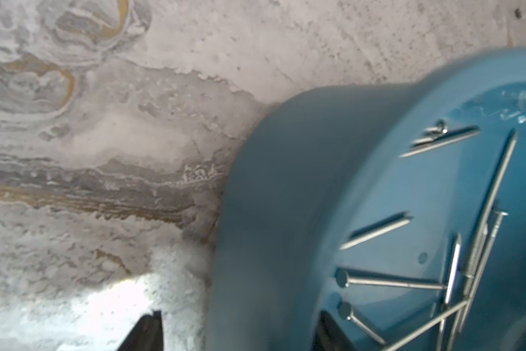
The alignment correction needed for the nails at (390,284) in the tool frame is 7.2 cm to the right and 3.7 cm down.
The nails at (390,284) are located 9.2 cm from the end effector's fingertips.
